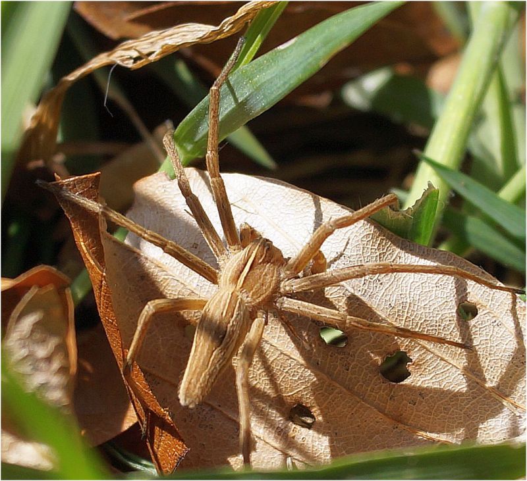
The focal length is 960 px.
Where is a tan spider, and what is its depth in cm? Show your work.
Position in the image: (251, 280)
Edges: (44, 185), (518, 290)
Span in pixels = sqrt((518 - 44)^2 + (290 - 185)^2) = 485 px
Physical span ≈ 3.3 cm
Distance from the camera = focal length * physical span / span in pixels = 960 * 3.3 / 485 = 6.5 cm
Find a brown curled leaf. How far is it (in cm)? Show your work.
Position in the image: (95, 265)
Edges: (71, 178), (171, 470)
Span in pixels = sqrt((171 - 71)^2 + (470 - 178)^2) = 309 px
Physical span ≈ 2.0 cm
Distance from the camera = focal length * physical span / span in pixels = 960 * 2.0 / 309 = 6.2 cm
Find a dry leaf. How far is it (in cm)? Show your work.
Position in the image: (313, 363)
Edges: (109, 274), (524, 396)
Span in pixels = sqrt((524 - 109)^2 + (396 - 274)^2) = 433 px
Physical span ≈ 2.8 cm
Distance from the camera = focal length * physical span / span in pixels = 960 * 2.8 / 433 = 6.2 cm
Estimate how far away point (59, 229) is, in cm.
7.7
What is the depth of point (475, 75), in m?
0.074
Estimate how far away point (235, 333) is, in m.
0.064
